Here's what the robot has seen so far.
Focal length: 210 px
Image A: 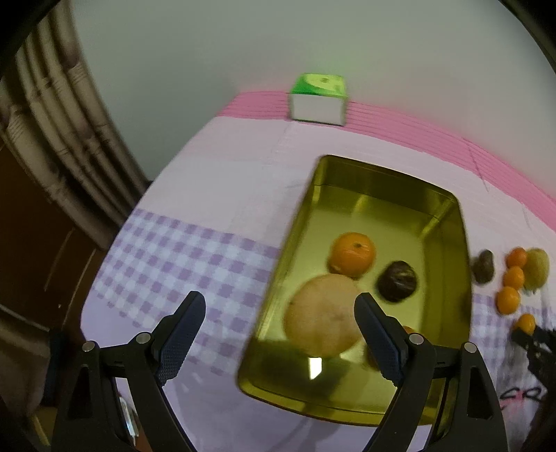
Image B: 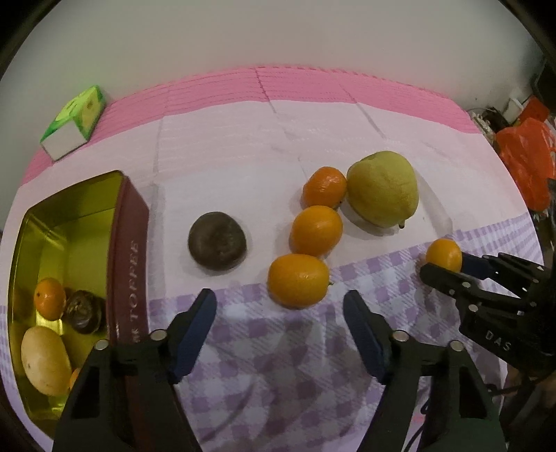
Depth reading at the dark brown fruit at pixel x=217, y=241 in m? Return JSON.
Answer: {"value_m": 0.139}
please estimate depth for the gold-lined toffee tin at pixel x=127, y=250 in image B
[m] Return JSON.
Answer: {"value_m": 0.123}
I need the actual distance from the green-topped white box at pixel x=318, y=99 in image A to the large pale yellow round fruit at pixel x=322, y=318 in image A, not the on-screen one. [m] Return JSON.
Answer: {"value_m": 0.329}
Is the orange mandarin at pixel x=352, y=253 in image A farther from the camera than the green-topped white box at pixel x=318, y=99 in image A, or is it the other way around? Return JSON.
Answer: {"value": "green-topped white box"}
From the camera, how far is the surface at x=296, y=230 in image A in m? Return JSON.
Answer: {"value_m": 0.184}
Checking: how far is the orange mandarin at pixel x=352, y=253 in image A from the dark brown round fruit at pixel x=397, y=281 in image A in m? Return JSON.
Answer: {"value_m": 0.051}
